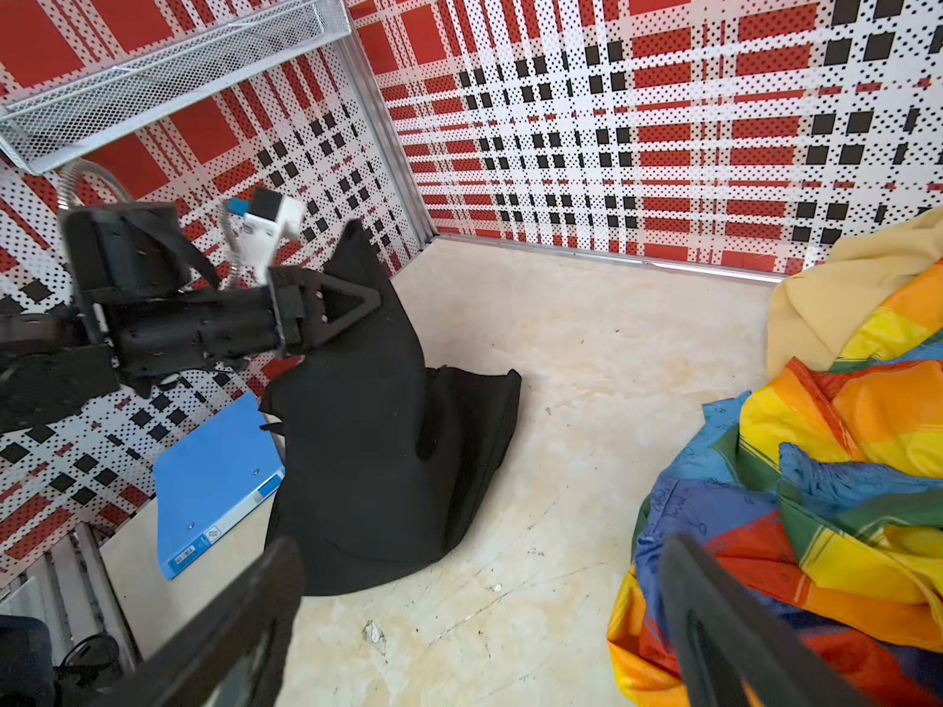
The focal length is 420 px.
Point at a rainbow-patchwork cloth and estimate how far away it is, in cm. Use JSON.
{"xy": [907, 462], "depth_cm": 28.9}
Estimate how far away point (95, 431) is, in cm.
58.9
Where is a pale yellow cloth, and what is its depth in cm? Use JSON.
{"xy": [824, 301], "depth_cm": 44.2}
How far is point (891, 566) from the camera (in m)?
0.21
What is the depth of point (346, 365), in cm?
38.2
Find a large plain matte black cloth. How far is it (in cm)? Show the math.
Position in the image: (398, 431)
Edge pixels: (273, 379), (489, 482)
Size in pixels = sqrt((489 - 273)^2 + (482 - 379)^2) = 239 px
Physical size: about 23.7 cm
Depth = focal length * physical size / size in pixels = 420 * 23.7 / 239 = 41.6 cm
